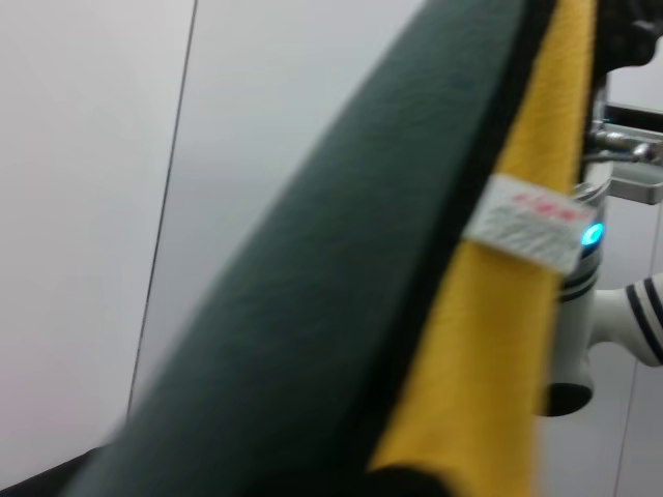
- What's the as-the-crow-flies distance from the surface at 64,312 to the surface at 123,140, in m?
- It's about 0.189 m.
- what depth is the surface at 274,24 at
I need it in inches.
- Maybe 30.4 in.
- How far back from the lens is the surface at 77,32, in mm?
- About 576 mm.
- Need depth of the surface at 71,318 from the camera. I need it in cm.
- Approximately 62.7 cm.
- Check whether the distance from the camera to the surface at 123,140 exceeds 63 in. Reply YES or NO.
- NO
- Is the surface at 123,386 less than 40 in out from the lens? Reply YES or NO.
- YES
